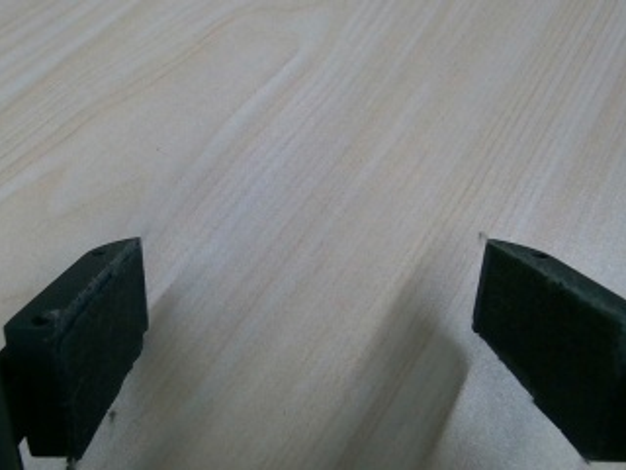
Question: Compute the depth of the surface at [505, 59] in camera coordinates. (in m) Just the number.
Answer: 0.15

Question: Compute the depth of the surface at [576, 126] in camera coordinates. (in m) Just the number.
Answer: 0.14

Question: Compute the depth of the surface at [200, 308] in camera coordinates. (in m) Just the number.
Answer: 0.11

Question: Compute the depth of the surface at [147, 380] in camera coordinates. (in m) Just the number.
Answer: 0.10

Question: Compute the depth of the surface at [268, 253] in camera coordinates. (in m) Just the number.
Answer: 0.11

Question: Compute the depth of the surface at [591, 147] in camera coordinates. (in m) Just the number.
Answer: 0.14

